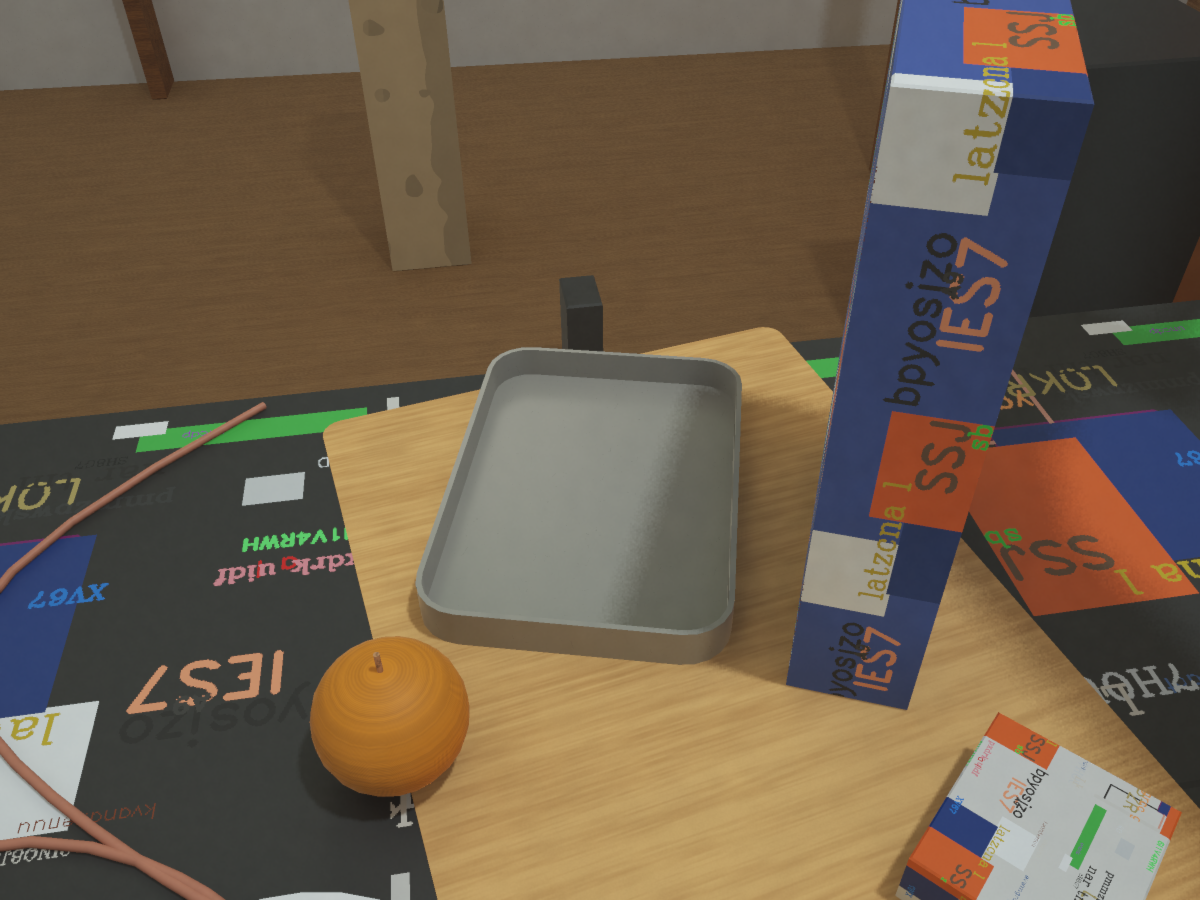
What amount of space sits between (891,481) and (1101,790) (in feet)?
0.48

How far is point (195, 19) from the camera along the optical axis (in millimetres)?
3389

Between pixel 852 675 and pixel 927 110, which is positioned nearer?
pixel 927 110

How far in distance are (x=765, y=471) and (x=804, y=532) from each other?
1.99 inches

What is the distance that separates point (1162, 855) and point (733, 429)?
306mm

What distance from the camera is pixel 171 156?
3064 mm

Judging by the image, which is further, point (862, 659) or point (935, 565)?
point (862, 659)

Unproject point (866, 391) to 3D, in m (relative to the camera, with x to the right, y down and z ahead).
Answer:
(0.092, -0.020, 0.357)

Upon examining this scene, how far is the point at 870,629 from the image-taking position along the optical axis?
1.419 ft

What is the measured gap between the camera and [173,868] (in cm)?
40.9

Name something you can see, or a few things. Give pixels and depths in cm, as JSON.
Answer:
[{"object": "tray", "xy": [591, 509], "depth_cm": 55.5}]

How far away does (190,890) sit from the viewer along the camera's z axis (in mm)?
397

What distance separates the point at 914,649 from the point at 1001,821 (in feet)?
0.24

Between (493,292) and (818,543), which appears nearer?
(818,543)

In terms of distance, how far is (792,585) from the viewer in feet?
1.70

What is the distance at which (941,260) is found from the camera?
1.047 ft

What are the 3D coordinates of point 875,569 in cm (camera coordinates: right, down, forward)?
(10.9, 4.7, 41.0)

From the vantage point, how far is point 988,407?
348mm
